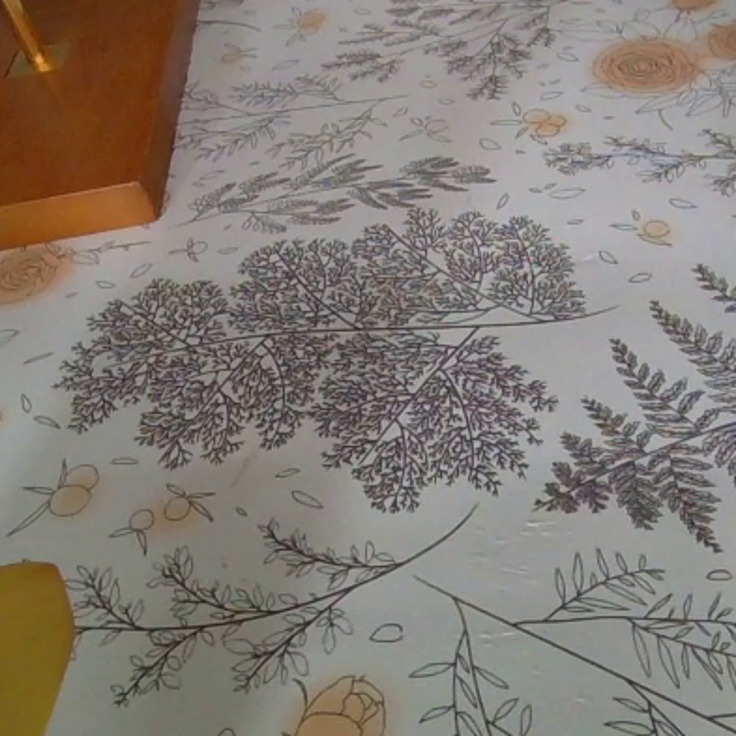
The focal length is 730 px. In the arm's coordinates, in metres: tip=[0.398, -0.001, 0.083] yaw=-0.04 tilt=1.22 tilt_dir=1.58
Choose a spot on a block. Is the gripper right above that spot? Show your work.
Block: pixel (6, 111)
Spot straight below the gripper: (471, 733)
Offset right in the picture: about -0.172 m
Offset up in the picture: about 0.221 m
Picture right, in the arm's axes = (cos(yaw), sin(yaw)) = (cos(-0.04), sin(-0.04)) = (0.999, -0.040)
Picture up, in the arm's axes = (-sin(yaw), cos(yaw)) = (0.040, 0.999)
Move = offset right * picture right + offset up * picture up = -0.172 * (0.999, -0.040) + 0.221 * (0.040, 0.999) = (-0.163, 0.228) m
Target = tip + move = (0.398, -0.001) + (-0.163, 0.228) = (0.235, 0.227) m
Length of the move = sqrt((-0.163)^2 + 0.228^2) = 0.280 m
Lined up (within 0.02 m)? 0.280 >= 0.02, so no
